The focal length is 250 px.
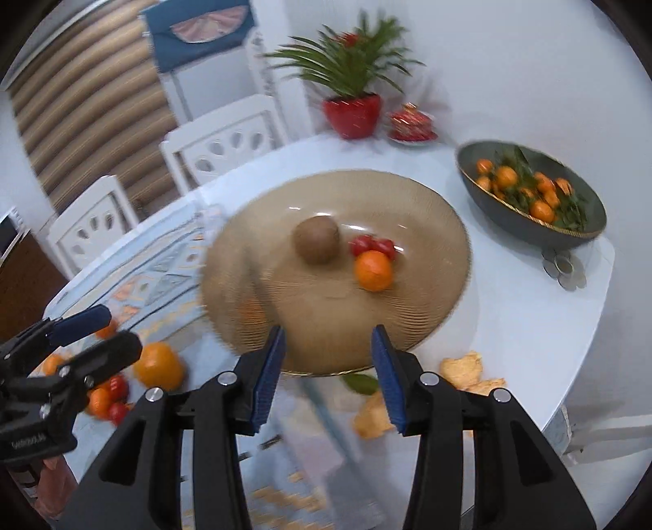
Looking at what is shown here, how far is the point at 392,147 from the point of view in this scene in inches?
21.06

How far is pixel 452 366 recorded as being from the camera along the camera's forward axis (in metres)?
0.188

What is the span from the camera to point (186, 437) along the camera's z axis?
17.7cm

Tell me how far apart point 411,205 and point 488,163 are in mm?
208

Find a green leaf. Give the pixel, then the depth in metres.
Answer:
(361, 383), 0.209 metres

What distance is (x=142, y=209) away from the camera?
59.26 inches

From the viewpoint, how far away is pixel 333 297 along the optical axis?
275 millimetres

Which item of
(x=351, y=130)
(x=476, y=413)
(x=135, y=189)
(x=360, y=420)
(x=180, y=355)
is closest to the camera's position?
(x=476, y=413)

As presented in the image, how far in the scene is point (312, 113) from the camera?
63.8 cm

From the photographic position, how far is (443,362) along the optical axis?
0.644 ft

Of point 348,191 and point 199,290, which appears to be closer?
point 199,290

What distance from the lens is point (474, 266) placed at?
0.271 metres

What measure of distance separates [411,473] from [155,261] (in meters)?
0.467

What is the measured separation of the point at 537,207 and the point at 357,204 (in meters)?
0.274

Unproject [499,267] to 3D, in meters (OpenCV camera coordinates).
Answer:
(0.216, -0.003, 0.261)

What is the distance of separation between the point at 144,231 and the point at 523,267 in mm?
751

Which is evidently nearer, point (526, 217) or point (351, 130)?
point (526, 217)

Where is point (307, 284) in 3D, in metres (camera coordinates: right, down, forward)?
(-0.022, 0.018, 0.293)
